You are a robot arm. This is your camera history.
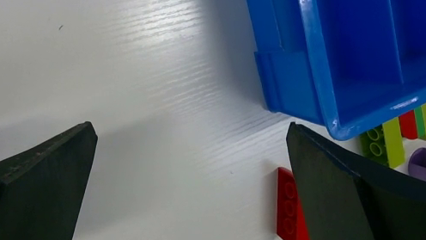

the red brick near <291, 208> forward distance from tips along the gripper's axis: 2 cm
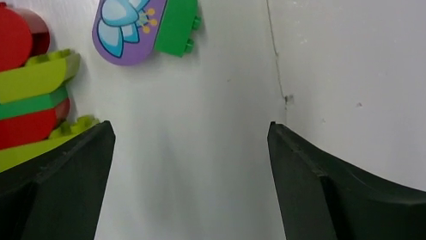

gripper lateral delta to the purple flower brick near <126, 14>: Left 4 cm
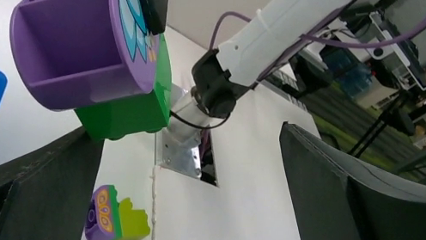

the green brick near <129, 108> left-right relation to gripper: Left
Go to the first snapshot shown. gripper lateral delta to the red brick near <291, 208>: Right 8 cm
